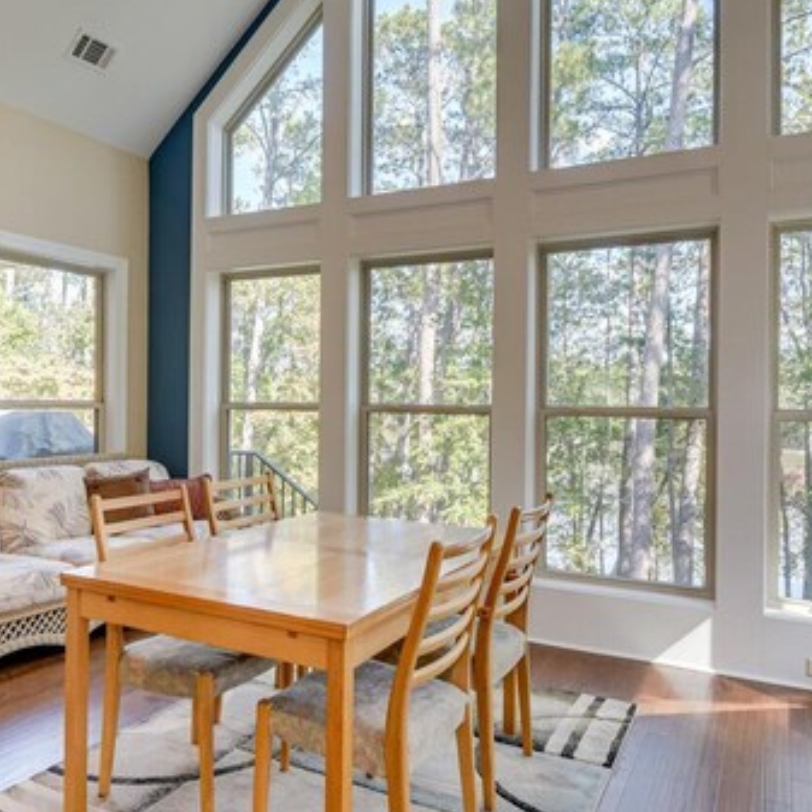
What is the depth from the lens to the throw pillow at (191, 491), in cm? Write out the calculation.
Edge pixels: (150, 491), (206, 492)
True size parallel to the image plane ≈ 33.6 cm
Size in pixels = √((206 − 150)² + (492 − 491)²) = 56 px
Focal length ≈ 770 px
Distance from the camera = focal length × true size / size in pixels = 770 × 33.6 / 56 = 462.0 cm
